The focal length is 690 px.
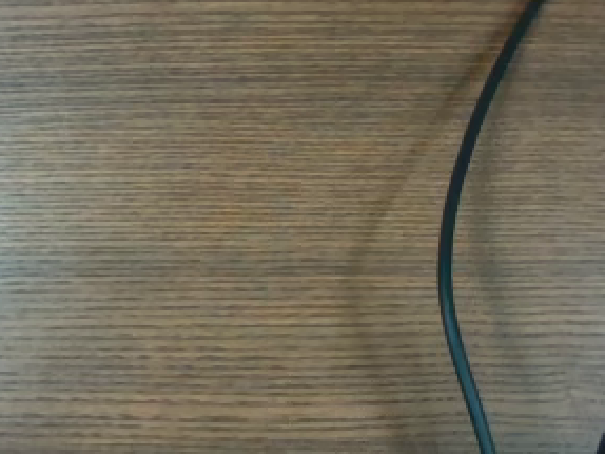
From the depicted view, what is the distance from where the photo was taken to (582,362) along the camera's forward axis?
22.3 cm

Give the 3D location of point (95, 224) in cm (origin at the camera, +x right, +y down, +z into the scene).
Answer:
(-6.7, -0.1, 21.6)

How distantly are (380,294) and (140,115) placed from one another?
0.315ft

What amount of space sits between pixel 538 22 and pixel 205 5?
0.356 ft

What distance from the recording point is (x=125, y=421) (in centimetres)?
21.5

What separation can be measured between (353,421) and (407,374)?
23mm

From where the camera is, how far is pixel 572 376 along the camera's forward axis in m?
0.223

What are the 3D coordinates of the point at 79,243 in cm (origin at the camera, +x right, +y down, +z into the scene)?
(-7.2, 0.5, 21.6)

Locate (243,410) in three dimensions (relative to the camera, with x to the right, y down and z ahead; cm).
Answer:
(-1.9, 5.8, 21.7)

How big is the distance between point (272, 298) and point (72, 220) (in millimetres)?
69

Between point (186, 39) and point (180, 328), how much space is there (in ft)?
0.305

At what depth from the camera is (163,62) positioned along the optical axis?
0.218m

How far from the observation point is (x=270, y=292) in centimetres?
21.8

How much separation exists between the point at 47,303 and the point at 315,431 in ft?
0.310

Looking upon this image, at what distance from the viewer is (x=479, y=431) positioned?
0.721 feet

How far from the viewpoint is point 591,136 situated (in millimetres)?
225

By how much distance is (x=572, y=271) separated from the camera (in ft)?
0.733

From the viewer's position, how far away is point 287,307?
0.219 meters
